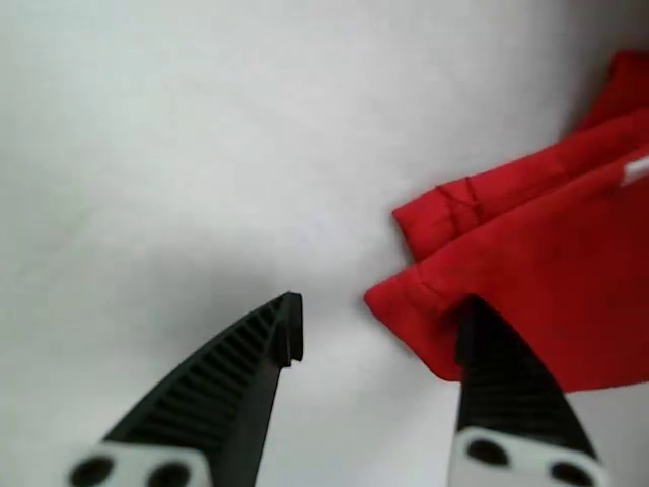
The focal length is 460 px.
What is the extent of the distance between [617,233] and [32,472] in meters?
0.214

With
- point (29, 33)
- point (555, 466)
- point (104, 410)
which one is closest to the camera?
point (555, 466)

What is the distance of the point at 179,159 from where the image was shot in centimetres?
12.6

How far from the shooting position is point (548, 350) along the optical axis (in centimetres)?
14.0

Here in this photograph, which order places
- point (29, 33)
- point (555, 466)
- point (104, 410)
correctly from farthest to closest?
point (104, 410) → point (29, 33) → point (555, 466)

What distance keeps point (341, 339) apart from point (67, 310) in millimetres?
87

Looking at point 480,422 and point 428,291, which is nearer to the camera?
point 480,422

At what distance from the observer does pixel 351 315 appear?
0.148 meters

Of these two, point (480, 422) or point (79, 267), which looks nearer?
point (480, 422)

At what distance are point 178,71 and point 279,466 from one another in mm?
141

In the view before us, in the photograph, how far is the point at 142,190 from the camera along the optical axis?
129mm

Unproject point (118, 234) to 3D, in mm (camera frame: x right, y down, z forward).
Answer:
(-57, -1, 135)

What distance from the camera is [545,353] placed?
0.141 meters

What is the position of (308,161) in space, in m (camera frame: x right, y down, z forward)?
(-0.001, -0.021, 0.126)

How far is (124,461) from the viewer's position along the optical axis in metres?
0.072

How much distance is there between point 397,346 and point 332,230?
0.048 meters

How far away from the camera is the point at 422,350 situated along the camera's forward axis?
0.463 feet

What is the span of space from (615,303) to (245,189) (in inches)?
4.37

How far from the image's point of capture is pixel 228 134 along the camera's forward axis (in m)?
0.123

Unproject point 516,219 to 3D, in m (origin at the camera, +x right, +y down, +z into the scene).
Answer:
(0.055, -0.005, 0.126)

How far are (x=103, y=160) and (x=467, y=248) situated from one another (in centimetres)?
10.2

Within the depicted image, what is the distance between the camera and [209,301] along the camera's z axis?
145 millimetres
